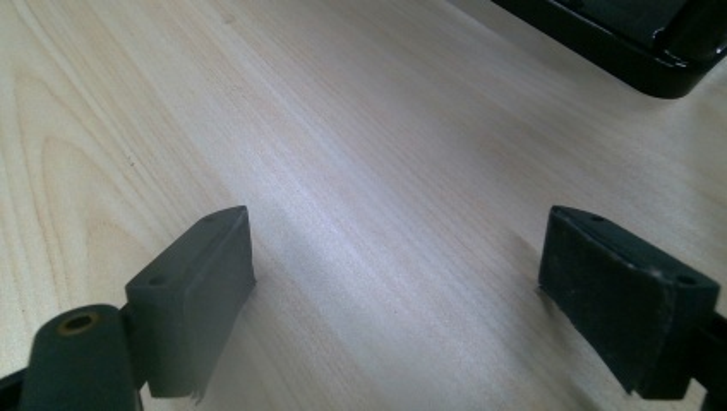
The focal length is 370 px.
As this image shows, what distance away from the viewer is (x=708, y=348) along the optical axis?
57mm

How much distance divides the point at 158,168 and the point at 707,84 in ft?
0.642

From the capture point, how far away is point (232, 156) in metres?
0.124

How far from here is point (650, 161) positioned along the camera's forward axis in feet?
0.393

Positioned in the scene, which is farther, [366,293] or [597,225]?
[366,293]

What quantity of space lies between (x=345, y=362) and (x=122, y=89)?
0.128m

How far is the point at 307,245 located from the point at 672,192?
0.113 metres

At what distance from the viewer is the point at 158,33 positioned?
6.10 inches

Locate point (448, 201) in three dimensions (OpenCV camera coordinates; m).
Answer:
(0.026, -0.001, 0.114)

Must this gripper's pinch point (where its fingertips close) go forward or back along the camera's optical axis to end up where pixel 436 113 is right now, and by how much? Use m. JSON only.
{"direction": "forward", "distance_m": 0.018}

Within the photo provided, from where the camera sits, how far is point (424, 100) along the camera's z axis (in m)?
0.134

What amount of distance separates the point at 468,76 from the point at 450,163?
42 millimetres

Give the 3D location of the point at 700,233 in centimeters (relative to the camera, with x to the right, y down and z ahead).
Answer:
(9.8, 0.8, 10.8)

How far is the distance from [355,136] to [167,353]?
3.42 inches

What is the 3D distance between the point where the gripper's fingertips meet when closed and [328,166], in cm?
2.9

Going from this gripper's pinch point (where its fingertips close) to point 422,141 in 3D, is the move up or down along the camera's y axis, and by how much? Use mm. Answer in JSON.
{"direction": "up", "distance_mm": 28}

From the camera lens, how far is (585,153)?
0.122 meters

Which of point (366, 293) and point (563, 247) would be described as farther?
point (366, 293)

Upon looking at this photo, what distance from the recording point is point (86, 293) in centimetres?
10.2

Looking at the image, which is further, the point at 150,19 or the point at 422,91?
the point at 150,19

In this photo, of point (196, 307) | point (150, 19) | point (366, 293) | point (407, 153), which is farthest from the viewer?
point (150, 19)

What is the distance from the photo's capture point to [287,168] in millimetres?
121

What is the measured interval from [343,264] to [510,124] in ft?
0.248

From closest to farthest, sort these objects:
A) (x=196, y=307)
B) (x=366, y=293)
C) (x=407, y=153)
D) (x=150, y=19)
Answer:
(x=196, y=307) < (x=366, y=293) < (x=407, y=153) < (x=150, y=19)

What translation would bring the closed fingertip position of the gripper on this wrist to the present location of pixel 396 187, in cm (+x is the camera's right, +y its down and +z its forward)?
(0.2, -1.2, 0.4)

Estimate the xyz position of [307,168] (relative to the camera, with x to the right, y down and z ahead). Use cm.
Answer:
(-1.8, -1.2, 12.1)

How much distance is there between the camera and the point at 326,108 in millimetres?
133
